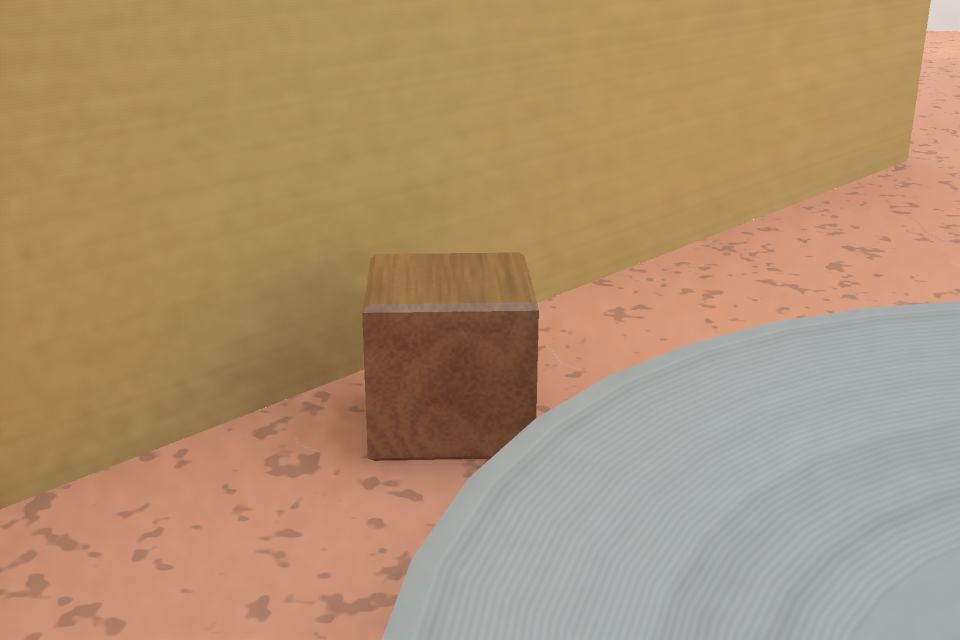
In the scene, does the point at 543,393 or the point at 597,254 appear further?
the point at 597,254

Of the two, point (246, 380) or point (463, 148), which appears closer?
point (246, 380)

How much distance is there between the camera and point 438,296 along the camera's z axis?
190mm

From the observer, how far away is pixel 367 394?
0.191m

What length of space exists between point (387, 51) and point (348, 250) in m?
0.040

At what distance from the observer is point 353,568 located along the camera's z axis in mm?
166

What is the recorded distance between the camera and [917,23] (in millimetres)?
392

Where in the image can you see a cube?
(448,354)

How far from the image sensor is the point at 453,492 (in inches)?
7.36

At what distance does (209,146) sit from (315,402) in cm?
5.5

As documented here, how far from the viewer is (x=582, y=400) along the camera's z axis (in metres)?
0.169

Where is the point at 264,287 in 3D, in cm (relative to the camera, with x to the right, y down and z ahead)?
(-4.1, -0.6, 21.0)

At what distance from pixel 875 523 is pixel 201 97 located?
0.129 metres

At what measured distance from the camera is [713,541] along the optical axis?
0.501ft

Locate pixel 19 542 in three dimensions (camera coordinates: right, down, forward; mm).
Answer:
(-72, 35, 172)

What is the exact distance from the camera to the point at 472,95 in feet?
0.779

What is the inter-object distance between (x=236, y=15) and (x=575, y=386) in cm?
9.7

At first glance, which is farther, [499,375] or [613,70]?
[613,70]
